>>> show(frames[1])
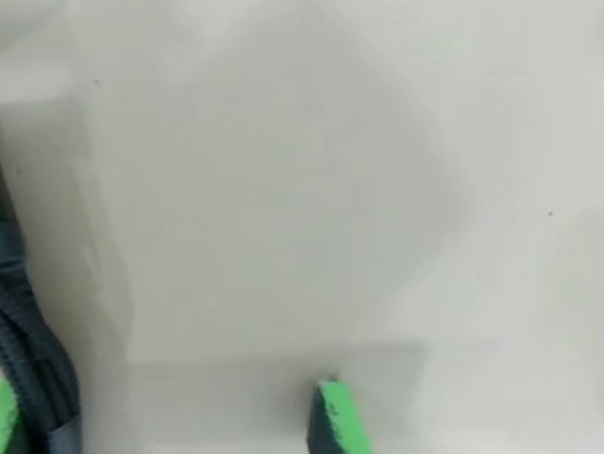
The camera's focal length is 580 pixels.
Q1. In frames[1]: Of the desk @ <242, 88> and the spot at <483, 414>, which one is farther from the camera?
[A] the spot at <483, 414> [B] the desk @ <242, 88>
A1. [A] the spot at <483, 414>

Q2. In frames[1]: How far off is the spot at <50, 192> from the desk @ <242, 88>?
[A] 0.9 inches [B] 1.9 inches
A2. [B] 1.9 inches

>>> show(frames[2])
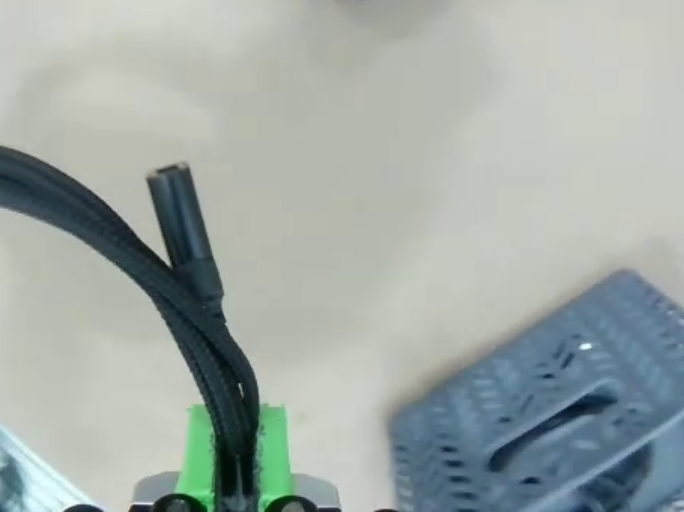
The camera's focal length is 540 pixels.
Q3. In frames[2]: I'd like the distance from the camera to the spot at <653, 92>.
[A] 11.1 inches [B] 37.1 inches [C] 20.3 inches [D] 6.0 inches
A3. [A] 11.1 inches

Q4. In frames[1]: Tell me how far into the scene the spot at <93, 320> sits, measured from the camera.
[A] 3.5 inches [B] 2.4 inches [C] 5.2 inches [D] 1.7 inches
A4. [C] 5.2 inches

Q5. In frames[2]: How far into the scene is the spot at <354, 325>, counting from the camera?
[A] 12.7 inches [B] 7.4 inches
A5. [A] 12.7 inches

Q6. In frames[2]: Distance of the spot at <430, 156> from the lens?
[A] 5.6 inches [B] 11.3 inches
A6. [B] 11.3 inches

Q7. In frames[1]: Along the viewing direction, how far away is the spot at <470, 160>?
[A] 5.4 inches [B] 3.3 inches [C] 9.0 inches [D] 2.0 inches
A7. [A] 5.4 inches

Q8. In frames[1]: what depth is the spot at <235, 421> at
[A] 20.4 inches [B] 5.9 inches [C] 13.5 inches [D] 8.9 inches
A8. [B] 5.9 inches

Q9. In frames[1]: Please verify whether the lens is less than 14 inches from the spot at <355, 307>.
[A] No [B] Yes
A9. [B] Yes

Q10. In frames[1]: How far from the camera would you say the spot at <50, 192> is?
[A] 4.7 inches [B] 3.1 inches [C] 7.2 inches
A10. [A] 4.7 inches

